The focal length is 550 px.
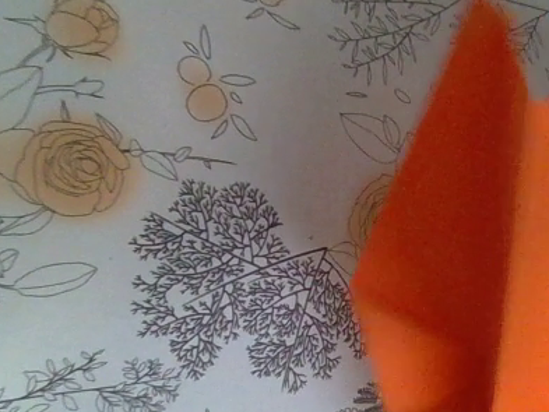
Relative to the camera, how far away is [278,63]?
0.179m

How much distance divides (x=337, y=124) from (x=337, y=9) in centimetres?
4.0

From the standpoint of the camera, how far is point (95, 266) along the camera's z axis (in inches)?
6.11

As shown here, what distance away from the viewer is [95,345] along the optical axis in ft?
0.504

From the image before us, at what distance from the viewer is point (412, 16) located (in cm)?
20.0

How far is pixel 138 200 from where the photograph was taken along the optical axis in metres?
0.161

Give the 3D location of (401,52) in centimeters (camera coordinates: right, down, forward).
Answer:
(4.6, -5.5, 19.7)

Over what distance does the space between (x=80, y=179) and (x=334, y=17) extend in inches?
3.88

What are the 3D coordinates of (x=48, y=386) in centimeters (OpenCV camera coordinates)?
(-6.1, 4.9, 14.8)

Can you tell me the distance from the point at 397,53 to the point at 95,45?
0.332ft

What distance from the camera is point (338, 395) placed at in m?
0.179

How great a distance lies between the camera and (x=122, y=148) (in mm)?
160

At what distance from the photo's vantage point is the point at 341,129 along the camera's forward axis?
0.186 m

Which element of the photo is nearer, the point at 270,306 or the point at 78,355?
the point at 78,355

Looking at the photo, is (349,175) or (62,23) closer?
(62,23)

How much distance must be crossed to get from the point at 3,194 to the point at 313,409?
0.368 feet

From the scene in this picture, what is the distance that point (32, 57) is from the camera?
154 mm

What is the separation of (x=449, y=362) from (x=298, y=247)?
0.062m

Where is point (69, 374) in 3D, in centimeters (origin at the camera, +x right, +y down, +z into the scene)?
(-5.6, 4.6, 15.0)

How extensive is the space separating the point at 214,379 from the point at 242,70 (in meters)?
0.096

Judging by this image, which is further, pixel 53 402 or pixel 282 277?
pixel 282 277
